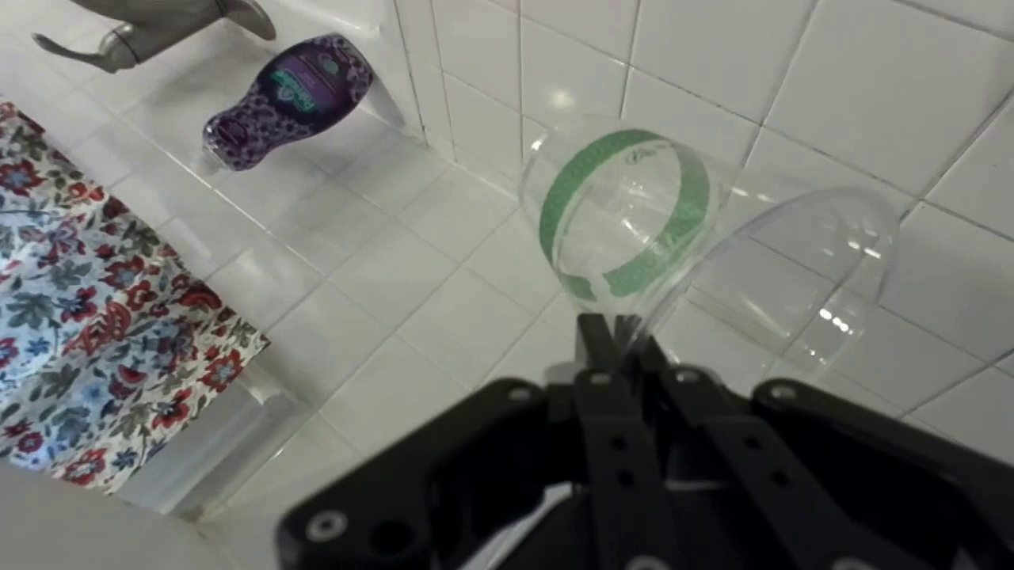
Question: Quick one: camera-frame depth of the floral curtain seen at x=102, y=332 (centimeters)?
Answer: 56.9

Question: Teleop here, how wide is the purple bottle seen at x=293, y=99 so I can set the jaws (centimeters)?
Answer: 9.5

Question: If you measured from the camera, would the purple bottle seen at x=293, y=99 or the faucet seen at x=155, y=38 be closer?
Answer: purple bottle

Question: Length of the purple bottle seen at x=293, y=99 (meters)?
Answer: 0.223

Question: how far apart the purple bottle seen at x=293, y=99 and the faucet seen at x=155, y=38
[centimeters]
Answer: 34.1

